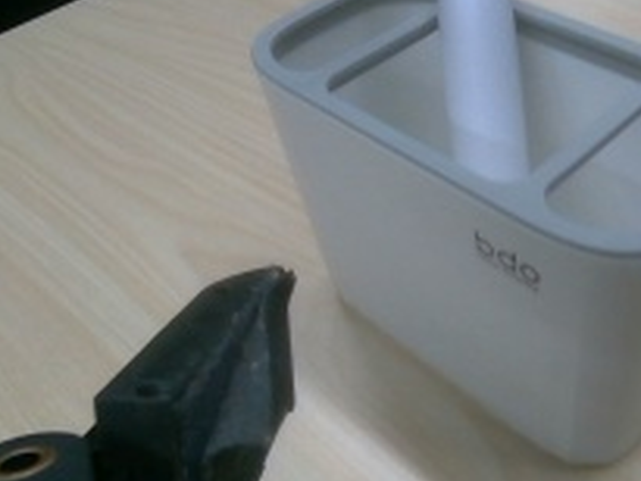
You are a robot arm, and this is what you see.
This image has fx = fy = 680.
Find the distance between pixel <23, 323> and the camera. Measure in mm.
approximately 315 mm

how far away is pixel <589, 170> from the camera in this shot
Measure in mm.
approximately 181 mm

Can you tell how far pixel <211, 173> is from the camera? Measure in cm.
approximately 36.1 cm

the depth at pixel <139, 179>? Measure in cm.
approximately 36.8 cm

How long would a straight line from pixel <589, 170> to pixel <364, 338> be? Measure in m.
approximately 0.122 m

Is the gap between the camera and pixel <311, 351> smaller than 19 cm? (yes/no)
no

